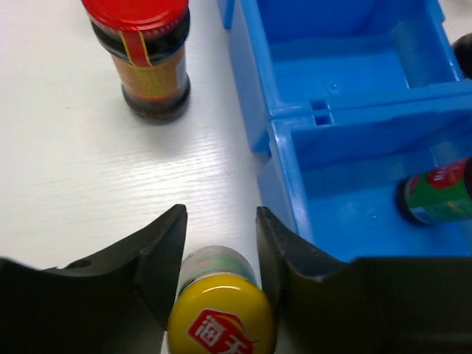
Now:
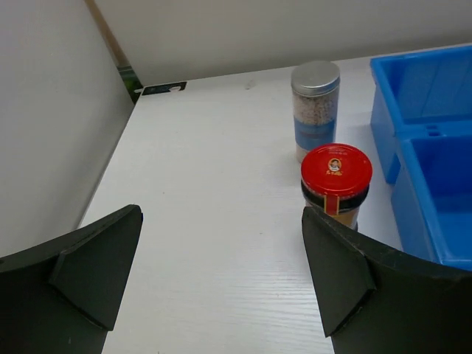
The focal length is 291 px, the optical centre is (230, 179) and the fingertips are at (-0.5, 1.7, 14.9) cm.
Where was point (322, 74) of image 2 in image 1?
out of view
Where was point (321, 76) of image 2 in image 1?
out of view
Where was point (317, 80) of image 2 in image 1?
out of view
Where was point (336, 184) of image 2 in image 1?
[135, 11]
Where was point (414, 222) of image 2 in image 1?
[249, 71]
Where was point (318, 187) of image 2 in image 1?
[109, 19]
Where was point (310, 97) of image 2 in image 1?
out of view
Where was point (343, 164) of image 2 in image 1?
out of view
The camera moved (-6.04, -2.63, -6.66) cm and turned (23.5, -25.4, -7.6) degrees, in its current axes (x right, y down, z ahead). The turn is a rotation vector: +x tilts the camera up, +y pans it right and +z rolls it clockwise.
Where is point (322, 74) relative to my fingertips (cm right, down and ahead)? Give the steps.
Same point in image 1: out of view, so can't triangulate
Estimated depth ≈ 34.6 cm
Right of the camera ≈ 11.1 cm
Down from the camera ≈ -12.7 cm
From the fingertips = (right, down, depth) - fingertips = (11.1, -12.7, 34.6) - (-0.5, 1.7, 14.9) = (11.6, -14.4, 19.7) cm
Between the fingers? no
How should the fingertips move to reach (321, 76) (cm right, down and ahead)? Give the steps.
Same point in image 1: out of view, so can't triangulate
Estimated depth ≈ 34.5 cm
Right of the camera ≈ 10.9 cm
Down from the camera ≈ -12.4 cm
From the fingertips = (right, down, depth) - fingertips = (10.9, -12.4, 34.5) - (-0.5, 1.7, 14.9) = (11.4, -14.1, 19.6) cm
Between the fingers? no
